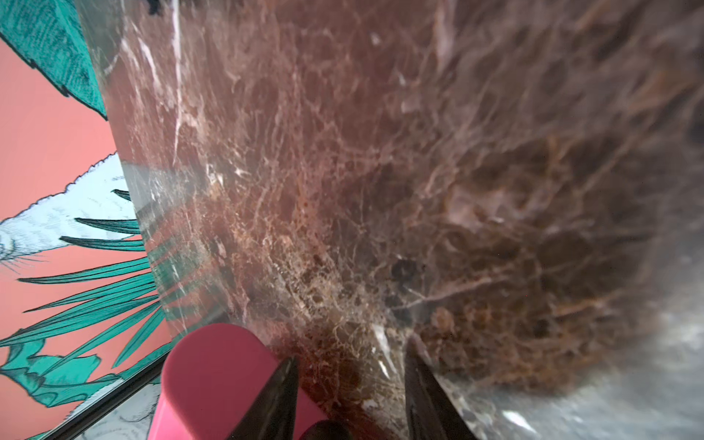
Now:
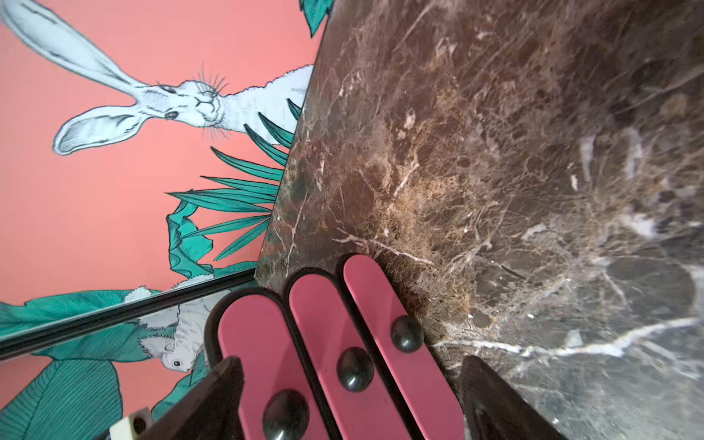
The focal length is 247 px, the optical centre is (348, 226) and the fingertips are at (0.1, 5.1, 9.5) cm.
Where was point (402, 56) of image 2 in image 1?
[183, 173]
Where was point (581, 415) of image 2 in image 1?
out of view
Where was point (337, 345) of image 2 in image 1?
out of view
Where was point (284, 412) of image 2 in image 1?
out of view
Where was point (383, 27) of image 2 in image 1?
[152, 132]
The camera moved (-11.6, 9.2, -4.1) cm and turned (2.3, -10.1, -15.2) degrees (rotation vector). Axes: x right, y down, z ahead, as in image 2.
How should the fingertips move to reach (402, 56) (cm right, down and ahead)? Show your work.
Match in image 1: (183, 173)
Lens distortion: small
Corrected for the turn = (183, 173) rotated by (-2.3, 10.1, 15.2) degrees = (257, 155)
Parallax in x = 257 - 402 = -145 px
Pixels from centre = 257 - 348 = -91 px
Depth = (focal length * move right - pixels from centre * move ahead) / parallax = (247 * (-11.6) - (-91) * (-4.1)) / (-145) = (-2865.2 - 373.1) / (-145) = -3238.3 / (-145) = 22.3 cm
Right of the camera ≈ 4.9 cm
Down from the camera ≈ -14.3 cm
From the fingertips = (right, down, depth) - fingertips = (4.9, -14.3, 22.3) - (0.1, 5.1, 9.5) = (4.8, -19.4, 12.8) cm
If I closed now, would that point be between the fingertips? no
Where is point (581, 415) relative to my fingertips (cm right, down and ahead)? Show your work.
Match in image 1: out of view, so can't triangulate
Depth by eye ≈ 16.2 cm
Right of the camera ≈ 15.4 cm
Down from the camera ≈ 11.7 cm
From the fingertips = (right, down, depth) - fingertips = (15.4, 11.7, 16.2) - (0.1, 5.1, 9.5) = (15.3, 6.6, 6.7) cm
If I closed now, would that point be between the fingertips? no
